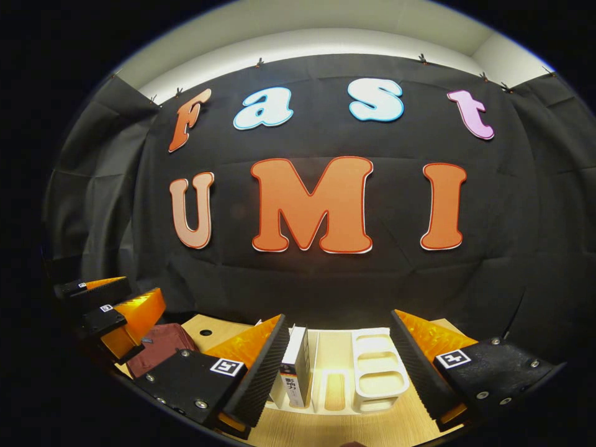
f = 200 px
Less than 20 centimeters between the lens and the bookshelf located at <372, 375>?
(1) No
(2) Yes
(1) No
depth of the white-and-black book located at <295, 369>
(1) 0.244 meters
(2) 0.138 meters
(1) 0.244 meters
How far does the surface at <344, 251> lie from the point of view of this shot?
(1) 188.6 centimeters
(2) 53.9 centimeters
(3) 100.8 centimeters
(2) 53.9 centimeters
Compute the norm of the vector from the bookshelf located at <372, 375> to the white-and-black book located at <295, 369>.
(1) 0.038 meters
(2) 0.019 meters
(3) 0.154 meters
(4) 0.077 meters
(3) 0.154 meters
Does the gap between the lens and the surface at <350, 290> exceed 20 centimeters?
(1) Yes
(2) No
(1) Yes
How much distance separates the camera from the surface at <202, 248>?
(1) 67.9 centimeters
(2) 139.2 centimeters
(1) 67.9 centimeters
